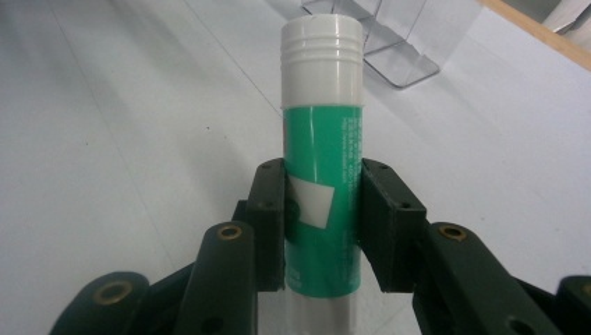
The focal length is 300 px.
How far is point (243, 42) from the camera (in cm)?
23.1
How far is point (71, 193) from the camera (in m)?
0.14
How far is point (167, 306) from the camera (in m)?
0.06
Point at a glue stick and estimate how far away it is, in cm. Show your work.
Pixel: (321, 38)
Edges: (287, 174), (358, 174)
Apparent size = 358 - 287 = 71 px
Physical size ~ 2.2 cm
Distance = focal length * physical size / apparent size = 300 * 2.2 / 71 = 9.3 cm
